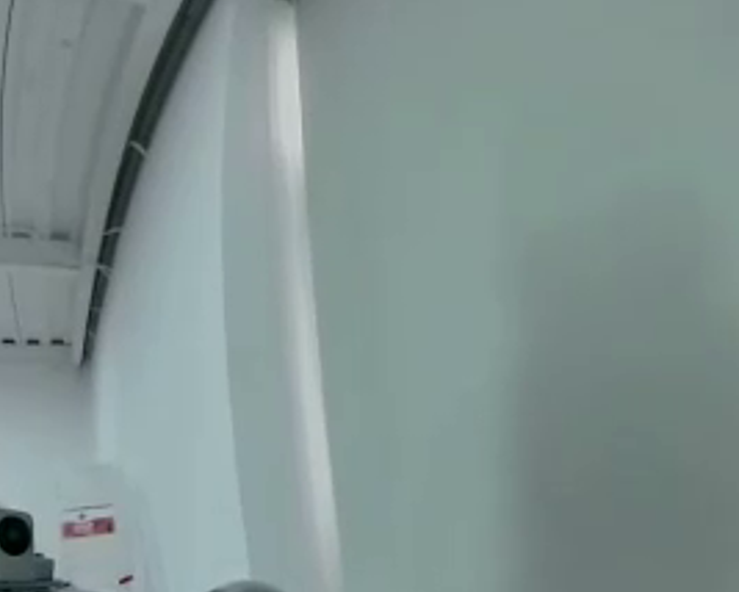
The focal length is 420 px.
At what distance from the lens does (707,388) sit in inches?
11.02

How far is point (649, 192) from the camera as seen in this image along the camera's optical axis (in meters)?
0.36

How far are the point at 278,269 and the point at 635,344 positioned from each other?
625mm

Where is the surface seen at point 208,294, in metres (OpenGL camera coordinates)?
(-0.293, 0.012, -0.770)

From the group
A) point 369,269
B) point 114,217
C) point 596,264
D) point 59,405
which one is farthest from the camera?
point 59,405

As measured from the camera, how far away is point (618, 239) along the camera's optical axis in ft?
1.23

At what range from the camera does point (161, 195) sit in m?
1.37

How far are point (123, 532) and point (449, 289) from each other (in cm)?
137.0

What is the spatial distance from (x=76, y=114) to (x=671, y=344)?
7.723 ft

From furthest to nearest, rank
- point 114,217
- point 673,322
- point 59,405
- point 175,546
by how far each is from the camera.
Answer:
point 59,405, point 114,217, point 175,546, point 673,322

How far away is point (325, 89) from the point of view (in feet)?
3.06

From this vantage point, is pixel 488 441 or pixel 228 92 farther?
pixel 228 92

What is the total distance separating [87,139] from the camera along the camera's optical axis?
1935 millimetres

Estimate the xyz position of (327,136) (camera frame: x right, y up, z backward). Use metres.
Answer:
(-0.083, 0.320, -0.869)

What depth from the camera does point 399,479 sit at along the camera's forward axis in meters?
0.52

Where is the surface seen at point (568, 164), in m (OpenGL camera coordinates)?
(0.207, 0.150, -0.438)

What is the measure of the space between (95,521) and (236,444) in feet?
3.25

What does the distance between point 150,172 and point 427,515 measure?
172.5 cm

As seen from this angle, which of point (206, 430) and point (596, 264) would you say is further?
point (206, 430)

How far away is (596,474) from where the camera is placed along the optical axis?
0.33 metres

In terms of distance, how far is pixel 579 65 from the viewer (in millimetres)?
453

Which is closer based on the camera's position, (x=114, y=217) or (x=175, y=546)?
(x=175, y=546)

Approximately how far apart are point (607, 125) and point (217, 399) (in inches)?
25.93
